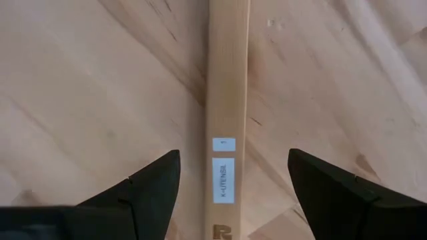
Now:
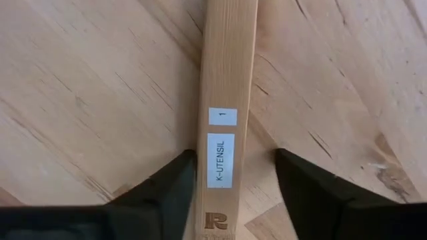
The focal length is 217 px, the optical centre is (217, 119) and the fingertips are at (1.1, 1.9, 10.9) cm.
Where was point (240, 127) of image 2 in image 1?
[238, 152]
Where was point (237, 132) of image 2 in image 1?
[236, 156]
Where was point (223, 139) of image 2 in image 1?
[225, 162]
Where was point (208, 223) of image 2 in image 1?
[215, 234]
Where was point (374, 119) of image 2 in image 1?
[353, 142]
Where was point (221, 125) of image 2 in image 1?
[223, 151]
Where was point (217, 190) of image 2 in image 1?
[222, 205]
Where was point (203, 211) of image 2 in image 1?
[211, 224]
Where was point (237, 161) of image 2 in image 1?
[237, 180]
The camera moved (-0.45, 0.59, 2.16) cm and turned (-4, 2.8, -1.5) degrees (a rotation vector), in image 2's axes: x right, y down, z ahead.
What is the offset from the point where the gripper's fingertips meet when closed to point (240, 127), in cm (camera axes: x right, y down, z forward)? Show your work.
Match in image 1: (238, 152)
Lens distortion: small
Corrected for the turn = (238, 152) rotated by (4, -2.8, 1.5) degrees = (227, 137)
Shift in x = 227 - 240 = -13 px
Pixels from centre = 227 - 217 = 10 px
Depth = (focal length * move right - pixels from centre * move ahead) / shift = (217 * (-0.45) - 10 * 2.16) / (-13) = (-97.65 - 21.6) / (-13) = -119.25 / (-13) = 9.2 cm
Right of the camera = (x - centre x) * depth / focal length = (240 - 217) * 9.2 / 217 = 1.0 cm
Down from the camera = (y - centre y) * depth / focal length = (127 - 119) * 9.2 / 217 = 0.3 cm
From the fingertips = (right, down, depth) - fingertips = (1.0, 0.3, 9.2) - (1.1, 1.9, 10.9) = (-0.1, -1.6, -1.7) cm
Between the fingers? no
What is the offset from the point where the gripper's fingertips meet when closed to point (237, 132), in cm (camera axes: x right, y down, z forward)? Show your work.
Match in image 1: (236, 156)
Lens distortion: small
Corrected for the turn = (236, 156) rotated by (4, -2.8, 1.5) degrees = (224, 141)
Shift in x = 224 - 237 = -13 px
Pixels from centre = 224 - 217 = 7 px
Depth = (focal length * move right - pixels from centre * move ahead) / shift = (217 * (-0.45) - 7 * 2.16) / (-13) = (-97.65 - 15.12) / (-13) = -112.77 / (-13) = 8.7 cm
Right of the camera = (x - centre x) * depth / focal length = (237 - 217) * 8.7 / 217 = 0.8 cm
Down from the camera = (y - centre y) * depth / focal length = (132 - 119) * 8.7 / 217 = 0.5 cm
From the fingertips = (right, down, depth) - fingertips = (0.8, 0.5, 8.7) - (1.1, 1.9, 10.9) = (-0.3, -1.4, -2.2) cm
Between the fingers? no
